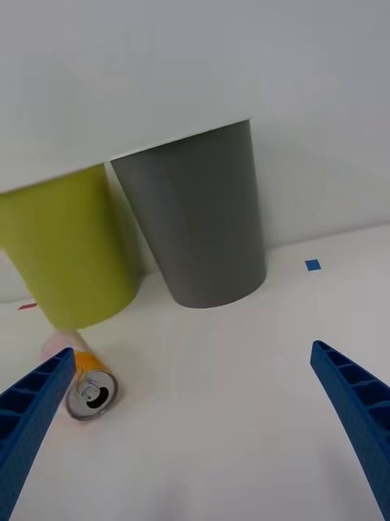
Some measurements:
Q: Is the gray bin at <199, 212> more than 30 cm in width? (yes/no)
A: No
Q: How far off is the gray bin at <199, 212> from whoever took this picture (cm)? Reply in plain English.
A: Somewhere near 39.2 cm.
